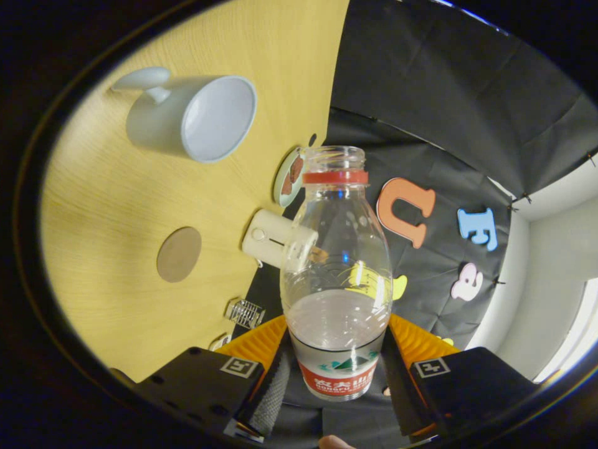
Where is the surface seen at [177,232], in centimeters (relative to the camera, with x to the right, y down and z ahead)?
(-20.2, 1.2, 29.3)

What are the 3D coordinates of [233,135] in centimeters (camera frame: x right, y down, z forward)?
(-4.9, -7.2, 12.7)

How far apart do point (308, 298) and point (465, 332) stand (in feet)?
4.595

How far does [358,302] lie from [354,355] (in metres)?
0.040

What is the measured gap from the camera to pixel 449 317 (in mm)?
783

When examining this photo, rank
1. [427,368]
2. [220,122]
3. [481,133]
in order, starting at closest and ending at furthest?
[427,368] < [220,122] < [481,133]

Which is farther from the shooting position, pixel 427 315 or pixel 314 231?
pixel 427 315

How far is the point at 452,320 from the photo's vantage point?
780 mm

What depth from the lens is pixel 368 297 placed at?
8.7 cm

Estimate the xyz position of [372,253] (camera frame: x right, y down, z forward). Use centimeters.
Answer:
(3.4, 1.6, 9.0)

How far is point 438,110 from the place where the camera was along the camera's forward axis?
0.685 m

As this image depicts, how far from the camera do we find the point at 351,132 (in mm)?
909

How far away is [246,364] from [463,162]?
1.396 meters

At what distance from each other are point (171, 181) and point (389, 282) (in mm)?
295

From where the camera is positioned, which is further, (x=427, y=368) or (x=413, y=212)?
(x=413, y=212)

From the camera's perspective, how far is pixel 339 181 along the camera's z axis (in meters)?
0.094

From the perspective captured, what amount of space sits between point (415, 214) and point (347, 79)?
841mm

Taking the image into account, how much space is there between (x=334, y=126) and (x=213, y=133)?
970mm

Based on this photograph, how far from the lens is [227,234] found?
0.465 metres

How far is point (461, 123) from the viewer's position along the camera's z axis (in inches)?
26.51

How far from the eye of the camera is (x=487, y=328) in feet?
2.963

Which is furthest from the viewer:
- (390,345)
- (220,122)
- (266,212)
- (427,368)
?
(266,212)

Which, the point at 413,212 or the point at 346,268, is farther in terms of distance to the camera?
the point at 413,212
